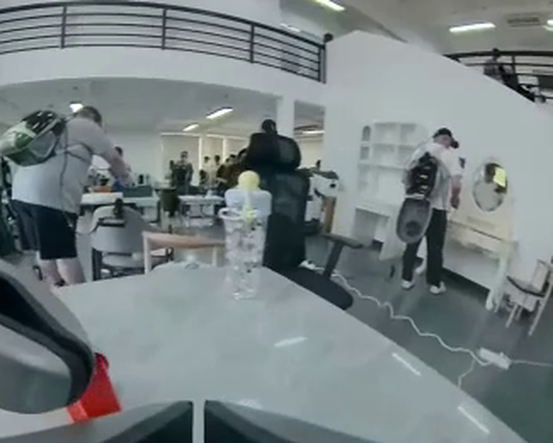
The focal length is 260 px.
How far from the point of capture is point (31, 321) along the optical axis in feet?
0.239

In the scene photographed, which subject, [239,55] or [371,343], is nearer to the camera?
[371,343]

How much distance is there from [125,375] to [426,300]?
2.898 metres

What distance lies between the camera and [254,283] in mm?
509

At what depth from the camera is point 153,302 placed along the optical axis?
44.0 centimetres

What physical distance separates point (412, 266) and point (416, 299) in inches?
14.35

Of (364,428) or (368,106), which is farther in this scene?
(368,106)

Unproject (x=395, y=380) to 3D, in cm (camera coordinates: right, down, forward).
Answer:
(18.8, 22.0, 33.3)

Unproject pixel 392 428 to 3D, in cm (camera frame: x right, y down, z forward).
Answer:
(15.6, 23.4, 24.8)

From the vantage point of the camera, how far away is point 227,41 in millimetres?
4108

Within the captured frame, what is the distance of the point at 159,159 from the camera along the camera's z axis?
5099 mm

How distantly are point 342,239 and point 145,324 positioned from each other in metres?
1.166

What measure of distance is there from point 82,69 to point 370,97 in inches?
170.36

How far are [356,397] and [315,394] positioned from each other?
2.24 inches

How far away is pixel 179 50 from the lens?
3590 millimetres

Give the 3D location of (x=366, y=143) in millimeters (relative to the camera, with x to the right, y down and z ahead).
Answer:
(1458, -1246, 4248)

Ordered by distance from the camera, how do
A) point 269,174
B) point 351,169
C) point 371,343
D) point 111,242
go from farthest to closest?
point 351,169, point 269,174, point 111,242, point 371,343

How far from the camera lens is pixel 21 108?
309.4 cm

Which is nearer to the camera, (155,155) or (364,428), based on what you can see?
(364,428)

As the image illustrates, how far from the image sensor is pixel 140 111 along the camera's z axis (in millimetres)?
4793

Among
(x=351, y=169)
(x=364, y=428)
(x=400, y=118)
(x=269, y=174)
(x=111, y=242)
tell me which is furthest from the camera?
(x=351, y=169)

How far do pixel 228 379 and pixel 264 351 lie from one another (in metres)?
0.081

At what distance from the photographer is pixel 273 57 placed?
4.589 meters
